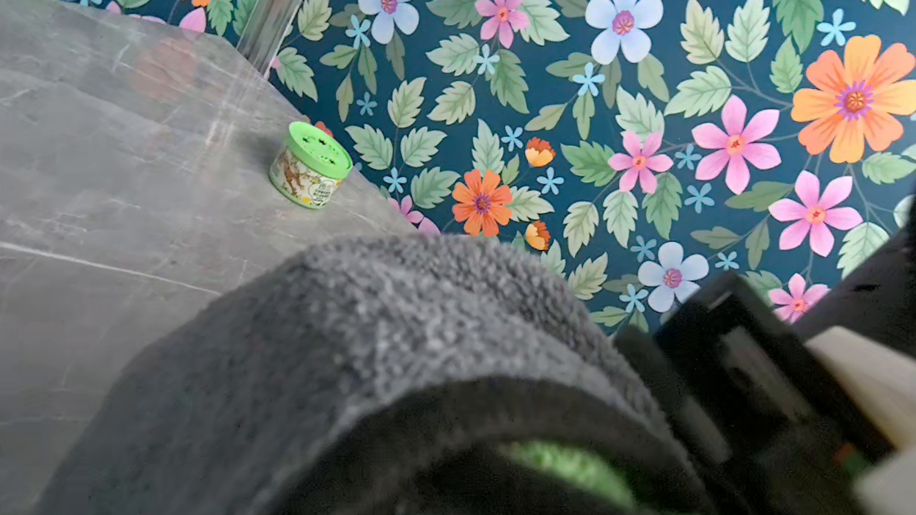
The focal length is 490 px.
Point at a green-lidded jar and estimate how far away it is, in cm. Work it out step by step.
Pixel: (312, 165)
Edges: (289, 198), (328, 135)
Apparent size = √((328 - 289)² + (198 - 135)²) = 74 px
Actual size ≈ 7.6 cm
Distance from the camera = focal length × actual size / apparent size = 490 × 7.6 / 74 = 50.3 cm
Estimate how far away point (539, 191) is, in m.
0.658
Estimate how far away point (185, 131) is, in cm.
44.8
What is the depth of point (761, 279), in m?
0.624
